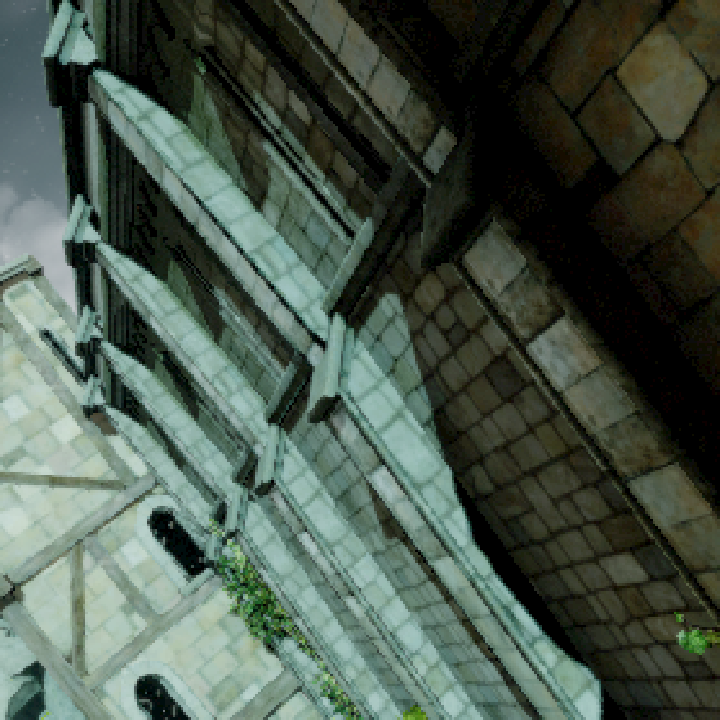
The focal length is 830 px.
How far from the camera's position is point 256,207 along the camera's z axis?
900 centimetres

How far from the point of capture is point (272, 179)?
841cm

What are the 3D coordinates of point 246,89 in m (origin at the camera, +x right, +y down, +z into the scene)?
(-1.05, -2.43, 7.94)

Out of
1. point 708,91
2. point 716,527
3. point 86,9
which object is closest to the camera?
point 708,91

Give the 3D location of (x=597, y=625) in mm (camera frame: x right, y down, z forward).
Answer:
(2250, 2549, 7580)

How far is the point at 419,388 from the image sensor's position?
819cm

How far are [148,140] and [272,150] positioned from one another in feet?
5.45

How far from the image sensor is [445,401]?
7.89m

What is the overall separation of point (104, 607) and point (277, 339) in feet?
34.7

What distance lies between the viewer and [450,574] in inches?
332

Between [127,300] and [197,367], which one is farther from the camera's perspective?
[127,300]

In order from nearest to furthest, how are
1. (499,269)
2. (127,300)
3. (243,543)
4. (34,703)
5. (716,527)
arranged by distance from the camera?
(716,527) < (499,269) < (127,300) < (243,543) < (34,703)

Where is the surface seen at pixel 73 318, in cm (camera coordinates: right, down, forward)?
(-695, -88, 2031)

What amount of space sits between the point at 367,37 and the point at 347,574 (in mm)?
7740

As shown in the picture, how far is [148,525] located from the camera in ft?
62.0

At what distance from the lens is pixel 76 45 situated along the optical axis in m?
9.12

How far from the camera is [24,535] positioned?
18133 mm

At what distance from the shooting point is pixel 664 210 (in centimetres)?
493

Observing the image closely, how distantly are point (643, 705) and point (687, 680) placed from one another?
0.95 m

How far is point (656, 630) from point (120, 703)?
554 inches

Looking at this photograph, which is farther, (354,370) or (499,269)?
(354,370)

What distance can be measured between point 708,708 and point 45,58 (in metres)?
8.91

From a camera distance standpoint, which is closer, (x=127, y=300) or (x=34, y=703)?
(x=127, y=300)
